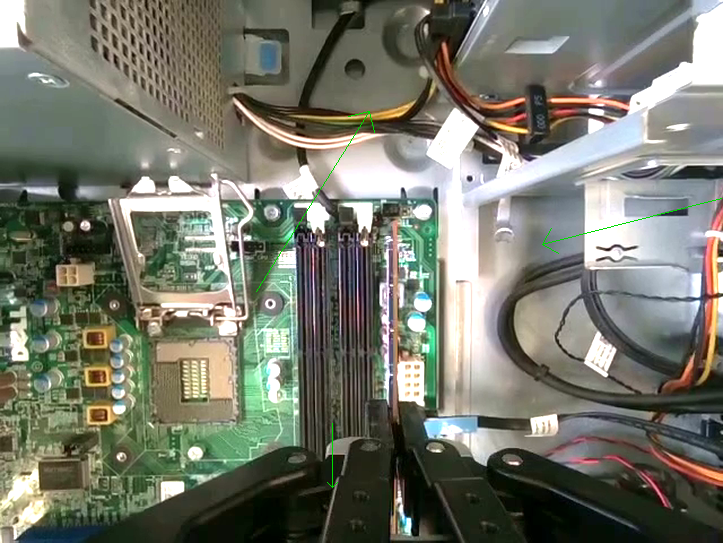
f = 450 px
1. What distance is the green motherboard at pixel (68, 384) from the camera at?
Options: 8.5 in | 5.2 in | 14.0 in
8.5 in
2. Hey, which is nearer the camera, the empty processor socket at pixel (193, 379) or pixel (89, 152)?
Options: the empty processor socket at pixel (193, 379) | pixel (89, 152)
pixel (89, 152)
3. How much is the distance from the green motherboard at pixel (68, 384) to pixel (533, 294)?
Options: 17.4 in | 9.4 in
9.4 in
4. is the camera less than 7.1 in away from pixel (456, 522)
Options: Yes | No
Yes
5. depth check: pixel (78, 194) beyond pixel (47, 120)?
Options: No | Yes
Yes
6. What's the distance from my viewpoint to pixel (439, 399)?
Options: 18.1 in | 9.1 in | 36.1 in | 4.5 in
9.1 in
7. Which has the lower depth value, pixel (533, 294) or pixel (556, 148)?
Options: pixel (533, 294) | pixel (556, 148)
pixel (556, 148)
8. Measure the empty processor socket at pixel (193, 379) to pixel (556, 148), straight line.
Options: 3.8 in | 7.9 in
7.9 in
